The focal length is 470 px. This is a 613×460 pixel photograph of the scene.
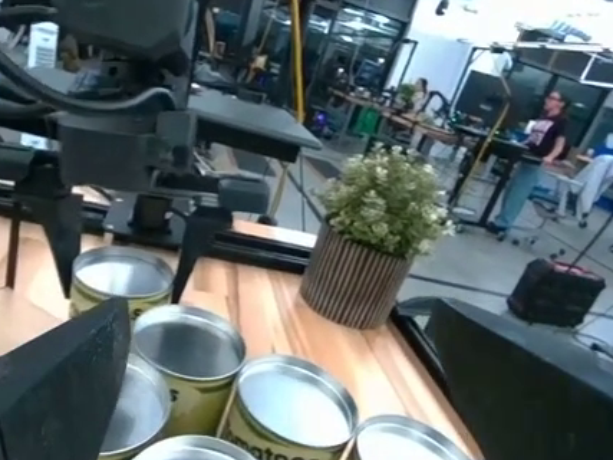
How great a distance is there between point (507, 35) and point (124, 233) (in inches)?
195.61

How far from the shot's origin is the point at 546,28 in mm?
4614

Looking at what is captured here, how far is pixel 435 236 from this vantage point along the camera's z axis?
587 mm

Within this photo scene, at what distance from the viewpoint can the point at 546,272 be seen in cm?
301.0

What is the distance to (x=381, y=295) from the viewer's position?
61.5 cm

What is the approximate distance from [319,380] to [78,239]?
0.190m

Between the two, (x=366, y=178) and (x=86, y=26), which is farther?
(x=366, y=178)

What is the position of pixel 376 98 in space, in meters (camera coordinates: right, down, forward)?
(0.674, -1.296, 4.714)

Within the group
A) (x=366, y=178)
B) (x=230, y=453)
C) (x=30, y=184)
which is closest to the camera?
(x=230, y=453)

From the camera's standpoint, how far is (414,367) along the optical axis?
0.585 m

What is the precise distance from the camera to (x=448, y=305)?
4.28 inches

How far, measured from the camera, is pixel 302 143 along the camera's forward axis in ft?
3.430

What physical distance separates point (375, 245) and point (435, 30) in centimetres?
479.9

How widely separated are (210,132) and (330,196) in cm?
48.2

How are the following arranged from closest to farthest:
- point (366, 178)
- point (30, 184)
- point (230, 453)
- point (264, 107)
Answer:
point (230, 453), point (30, 184), point (366, 178), point (264, 107)

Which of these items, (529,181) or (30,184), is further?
(529,181)

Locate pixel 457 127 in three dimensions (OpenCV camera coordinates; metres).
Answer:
(1.242, -0.860, 4.081)

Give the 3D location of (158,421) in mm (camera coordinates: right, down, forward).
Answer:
(-66, 86, 200)

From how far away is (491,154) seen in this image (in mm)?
4127

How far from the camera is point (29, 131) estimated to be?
880 millimetres

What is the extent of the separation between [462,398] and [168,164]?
0.187 m

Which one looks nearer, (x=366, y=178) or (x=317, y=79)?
(x=366, y=178)

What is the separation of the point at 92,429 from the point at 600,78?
5.419 meters
